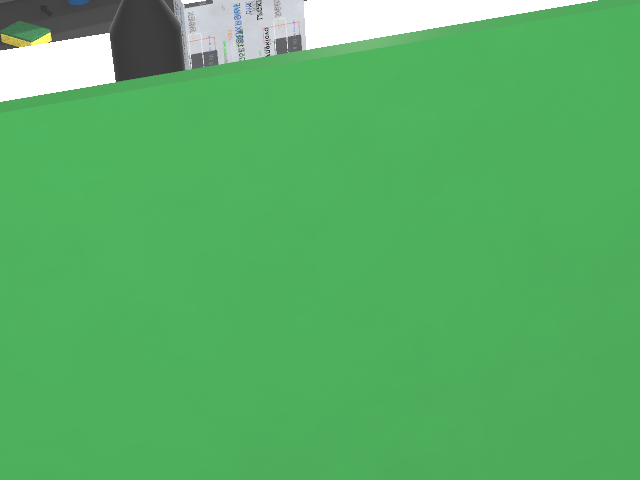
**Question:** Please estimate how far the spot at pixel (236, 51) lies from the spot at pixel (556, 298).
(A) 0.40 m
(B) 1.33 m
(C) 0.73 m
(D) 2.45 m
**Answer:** (C) 0.73 m

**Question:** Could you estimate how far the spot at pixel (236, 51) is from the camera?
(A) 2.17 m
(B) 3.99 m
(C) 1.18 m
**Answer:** (A) 2.17 m

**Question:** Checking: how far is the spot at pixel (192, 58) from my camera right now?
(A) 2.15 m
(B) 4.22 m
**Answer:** (A) 2.15 m

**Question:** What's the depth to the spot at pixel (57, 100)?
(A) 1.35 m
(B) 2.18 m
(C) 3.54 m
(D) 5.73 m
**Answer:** (A) 1.35 m

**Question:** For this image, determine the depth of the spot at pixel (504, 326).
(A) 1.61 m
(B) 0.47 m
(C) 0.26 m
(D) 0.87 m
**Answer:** (A) 1.61 m

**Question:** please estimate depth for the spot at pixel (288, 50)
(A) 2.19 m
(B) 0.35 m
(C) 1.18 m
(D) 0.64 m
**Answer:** (A) 2.19 m

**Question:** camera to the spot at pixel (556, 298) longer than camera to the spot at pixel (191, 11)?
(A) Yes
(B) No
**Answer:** (B) No

